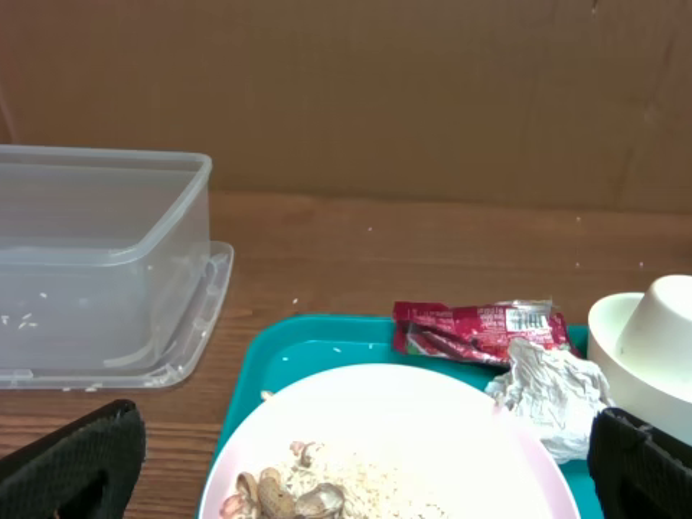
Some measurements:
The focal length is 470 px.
Is a small leftward camera yaw a good way to centre the white tissue? no
Splitting the image down the middle, would the left piece hold less or more of the white tissue than the right piece? less
